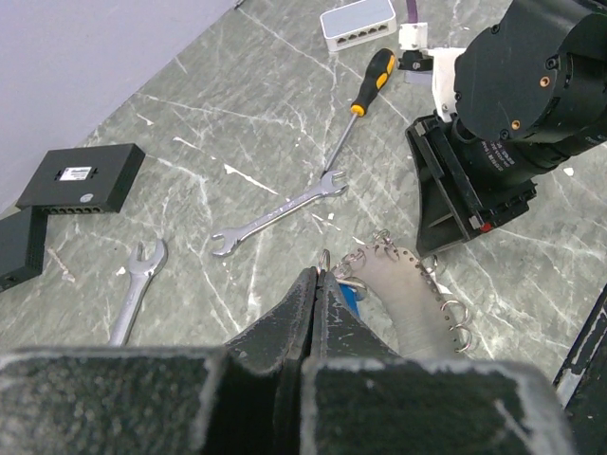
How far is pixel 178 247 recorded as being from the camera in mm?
492

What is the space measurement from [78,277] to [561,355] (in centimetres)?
52.6

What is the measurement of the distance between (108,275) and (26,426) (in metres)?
0.52

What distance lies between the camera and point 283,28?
0.66 metres

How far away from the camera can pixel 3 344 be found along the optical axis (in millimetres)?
501

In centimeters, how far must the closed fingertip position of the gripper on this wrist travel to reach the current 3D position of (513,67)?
13.5

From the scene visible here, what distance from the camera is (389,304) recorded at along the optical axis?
37.4 centimetres

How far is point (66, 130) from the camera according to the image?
653mm

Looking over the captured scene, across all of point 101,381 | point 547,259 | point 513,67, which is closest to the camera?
point 101,381

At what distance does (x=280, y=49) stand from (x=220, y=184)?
25.5 centimetres

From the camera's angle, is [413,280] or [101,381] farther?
[413,280]

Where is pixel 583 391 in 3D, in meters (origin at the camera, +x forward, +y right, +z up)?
(0.289, 0.212, -0.124)

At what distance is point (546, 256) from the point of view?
349 millimetres

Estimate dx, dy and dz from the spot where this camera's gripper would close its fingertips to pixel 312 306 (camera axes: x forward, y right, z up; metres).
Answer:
(-0.043, -0.004, -0.002)

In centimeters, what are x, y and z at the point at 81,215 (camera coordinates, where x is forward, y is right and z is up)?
(57.8, -30.0, 1.6)

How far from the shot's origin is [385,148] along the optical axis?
471 millimetres

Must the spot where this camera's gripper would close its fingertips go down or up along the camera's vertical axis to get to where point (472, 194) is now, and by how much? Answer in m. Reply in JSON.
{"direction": "up", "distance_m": 0.042}

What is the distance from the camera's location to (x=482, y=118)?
20.3cm

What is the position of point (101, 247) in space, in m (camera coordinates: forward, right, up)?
(0.533, -0.252, -0.026)

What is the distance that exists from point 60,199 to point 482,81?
1.820 feet

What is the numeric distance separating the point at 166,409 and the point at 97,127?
0.74 meters

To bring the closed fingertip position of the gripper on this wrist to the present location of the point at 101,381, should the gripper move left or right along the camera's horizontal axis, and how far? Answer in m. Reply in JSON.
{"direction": "left", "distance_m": 0.022}

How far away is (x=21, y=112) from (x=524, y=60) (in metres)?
0.66

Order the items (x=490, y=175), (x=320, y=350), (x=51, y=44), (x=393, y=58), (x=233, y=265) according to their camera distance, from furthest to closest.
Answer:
(x=51, y=44)
(x=393, y=58)
(x=233, y=265)
(x=490, y=175)
(x=320, y=350)

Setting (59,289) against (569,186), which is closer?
(569,186)

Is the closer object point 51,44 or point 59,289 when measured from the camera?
point 59,289

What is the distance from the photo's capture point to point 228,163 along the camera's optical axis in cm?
53.9
